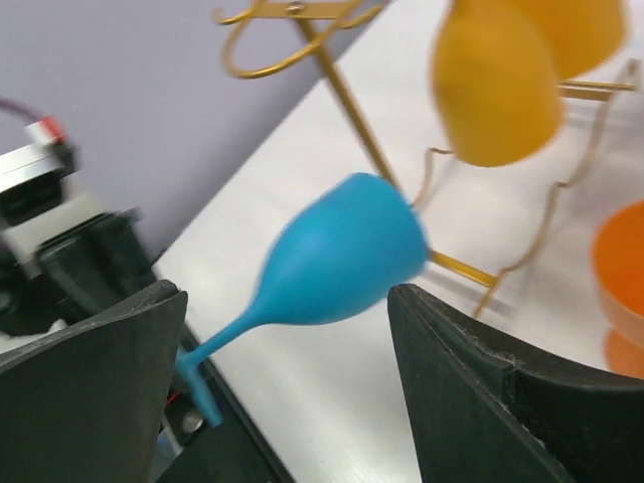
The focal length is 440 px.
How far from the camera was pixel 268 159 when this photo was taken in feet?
2.48

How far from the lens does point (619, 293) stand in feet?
0.98

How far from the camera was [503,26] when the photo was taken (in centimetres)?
25.0

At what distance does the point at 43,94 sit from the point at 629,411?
0.74 metres

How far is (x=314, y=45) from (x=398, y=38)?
57.3 cm

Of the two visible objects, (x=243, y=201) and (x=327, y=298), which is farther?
(x=243, y=201)

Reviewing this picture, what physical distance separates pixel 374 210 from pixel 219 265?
17.95 inches

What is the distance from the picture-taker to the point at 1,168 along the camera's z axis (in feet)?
0.78

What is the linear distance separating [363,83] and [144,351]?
702mm

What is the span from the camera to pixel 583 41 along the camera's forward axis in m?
0.30

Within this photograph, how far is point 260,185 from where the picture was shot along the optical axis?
0.73m

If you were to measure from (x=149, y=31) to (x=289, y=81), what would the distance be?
0.908 ft

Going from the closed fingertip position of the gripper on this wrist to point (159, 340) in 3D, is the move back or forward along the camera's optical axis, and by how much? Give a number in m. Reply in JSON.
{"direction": "back", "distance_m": 0.026}

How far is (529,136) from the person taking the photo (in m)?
0.29

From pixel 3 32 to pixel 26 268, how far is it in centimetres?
46.8

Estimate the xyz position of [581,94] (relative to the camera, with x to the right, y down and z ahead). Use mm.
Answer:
(298, -170, 516)

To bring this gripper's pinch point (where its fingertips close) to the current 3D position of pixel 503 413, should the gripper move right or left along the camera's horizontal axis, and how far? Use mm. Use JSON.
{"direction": "right", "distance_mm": 43}

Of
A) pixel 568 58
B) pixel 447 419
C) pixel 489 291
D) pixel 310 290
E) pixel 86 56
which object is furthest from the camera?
pixel 86 56

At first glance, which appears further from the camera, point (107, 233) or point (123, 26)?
point (123, 26)

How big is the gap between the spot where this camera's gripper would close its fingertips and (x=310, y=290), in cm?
10.1

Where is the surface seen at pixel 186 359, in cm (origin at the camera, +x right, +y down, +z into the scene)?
(-8.0, 7.0, 25.0)

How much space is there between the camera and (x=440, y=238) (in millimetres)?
511

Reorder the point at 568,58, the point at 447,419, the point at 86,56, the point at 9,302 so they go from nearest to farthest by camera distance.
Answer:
1. the point at 447,419
2. the point at 568,58
3. the point at 9,302
4. the point at 86,56

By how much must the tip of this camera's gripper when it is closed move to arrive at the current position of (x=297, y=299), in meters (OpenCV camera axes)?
(-0.002, 0.016, 0.101)

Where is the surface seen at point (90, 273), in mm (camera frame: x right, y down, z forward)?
(-147, 20, 264)

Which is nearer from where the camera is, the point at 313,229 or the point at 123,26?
the point at 313,229

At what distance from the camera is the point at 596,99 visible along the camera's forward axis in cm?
50.7
